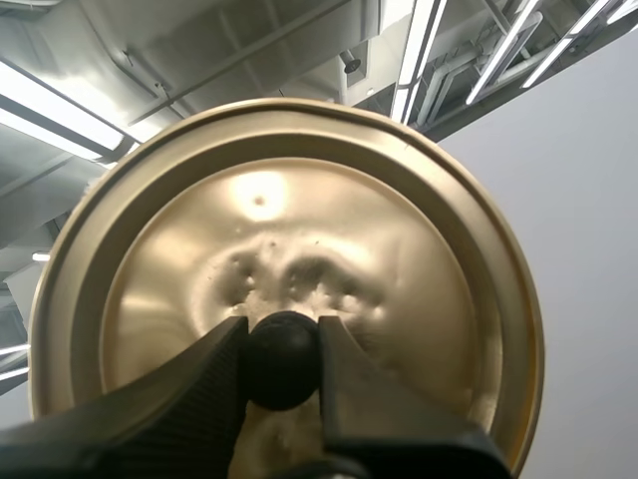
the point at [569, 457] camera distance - 463 mm
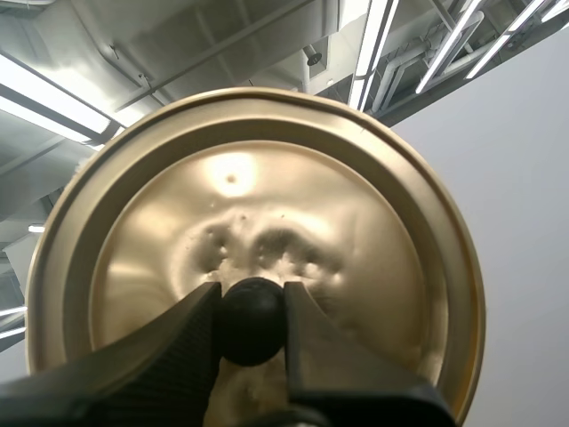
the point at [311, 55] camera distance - 2879 mm
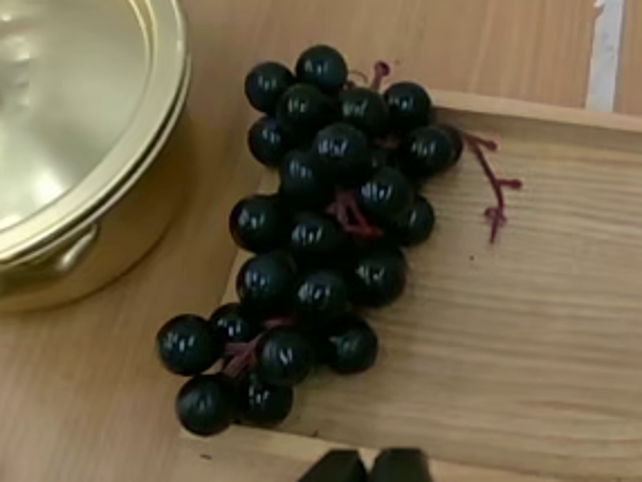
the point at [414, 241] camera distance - 329 mm
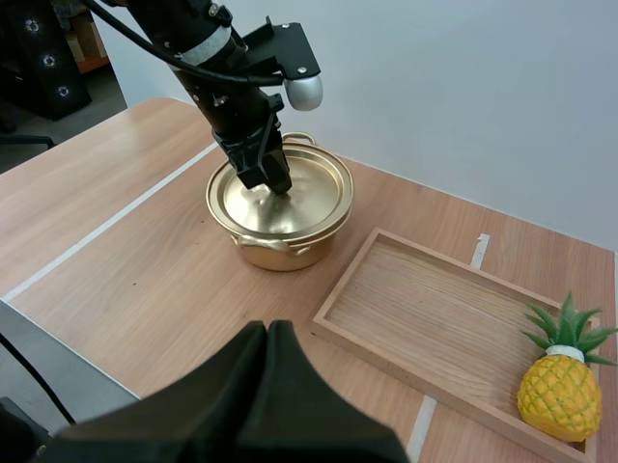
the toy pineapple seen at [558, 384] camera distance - 301 mm
